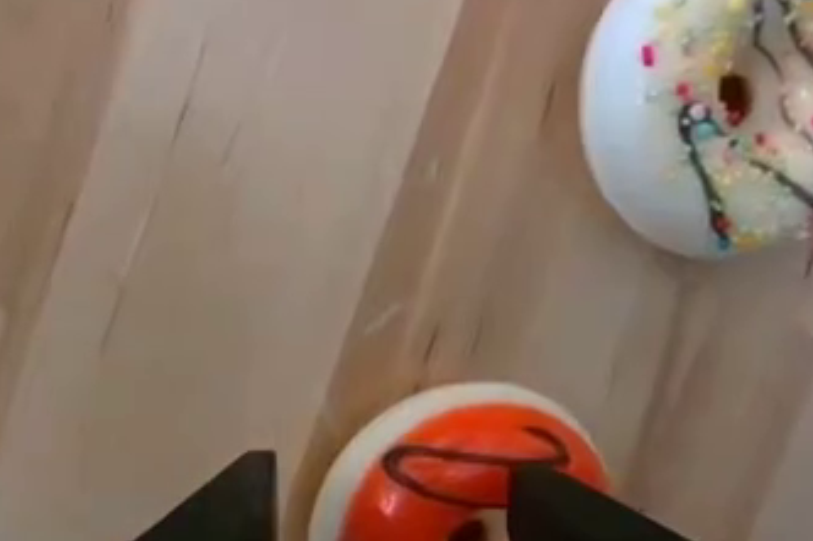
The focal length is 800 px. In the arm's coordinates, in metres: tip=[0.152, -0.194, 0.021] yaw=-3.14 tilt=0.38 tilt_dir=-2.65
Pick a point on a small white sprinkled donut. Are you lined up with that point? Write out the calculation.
Small white sprinkled donut: at (735, 86)
Where the gripper would land: (353, 448)
Offset right in the image ≈ 0.059 m
Offset up in the image ≈ 0.057 m
Image right, in the arm's axes = (cos(yaw), sin(yaw)) = (cos(-3.14), sin(-3.14)) = (-1.000, -0.002)
Image up, in the arm's axes = (-sin(yaw), cos(yaw)) = (0.002, -1.000)
Move = offset right · image right + offset up · image up = 0.059 · (-1.000, -0.002) + 0.057 · (0.002, -1.000) = (-0.059, -0.057) m
New position = tip + move = (0.152, -0.194) + (-0.059, -0.057) = (0.093, -0.251) m
Length of the move = √((-0.059)² + (-0.057)²) = 0.082 m
Lined up (within 0.02 m)? 0.082 ≥ 0.02, so no
